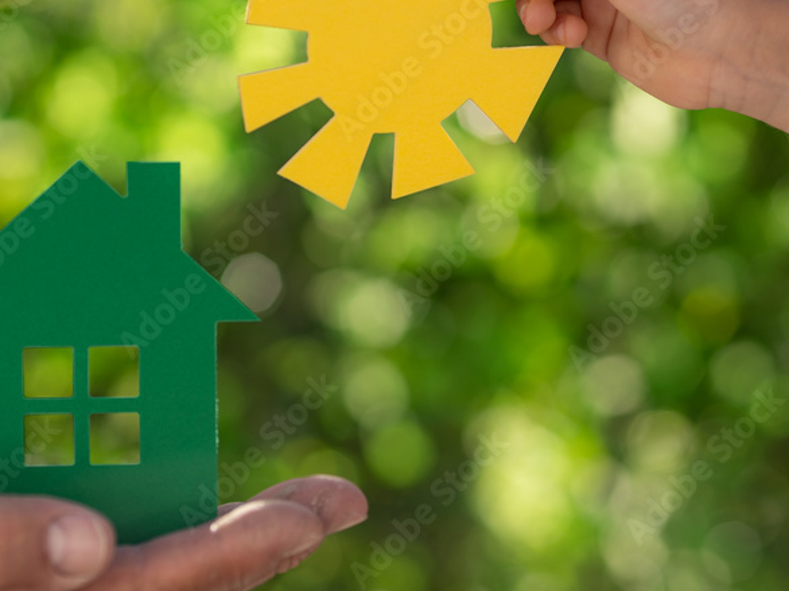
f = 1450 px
Query: Tell me how far into the scene the yellow paper sun at (x=393, y=37) sits, measured from the camera. In centimeters, please.
Result: 40.3cm
Query: Compute the depth of the paper cutout craft at (x=86, y=329) in camera coordinates. In centimeters, please.
Result: 38.5cm
Query: Guess how far pixel (x=206, y=558) is from the lens. In centimeters, please.
Result: 35.4cm
Query: How far is it from the yellow paper sun at (x=393, y=37) over to the paper cutout craft at (x=86, y=329) (centimeters)?
Result: 11.7cm
Query: What's the range from the camera to pixel (x=6, y=567) (centimeters)?
Result: 34.5cm
Query: Give me the depth of pixel (x=190, y=547). In centimeters, please.
Result: 35.5cm
Query: Kindly provide the distance between pixel (x=203, y=488) and pixel (x=190, y=547). In centimeters, please.
Result: 3.5cm
Query: What's the camera's distance to pixel (x=203, y=488) (centimeters)?
Result: 38.9cm
